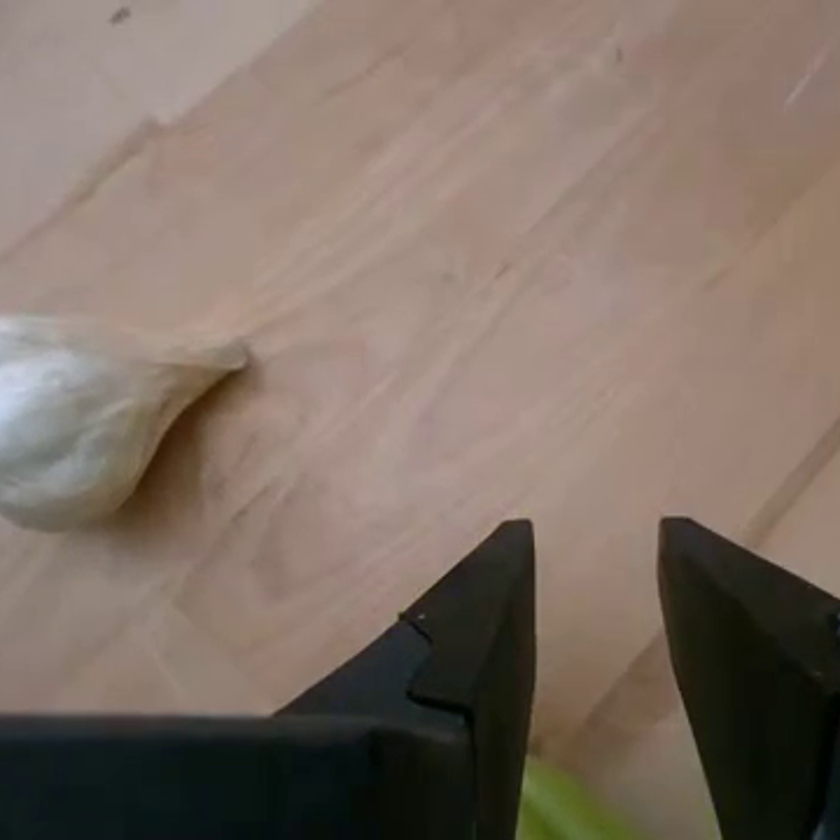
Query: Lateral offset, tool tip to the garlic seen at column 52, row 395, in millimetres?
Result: left 104 mm
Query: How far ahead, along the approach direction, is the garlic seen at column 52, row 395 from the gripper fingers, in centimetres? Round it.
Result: 5 cm
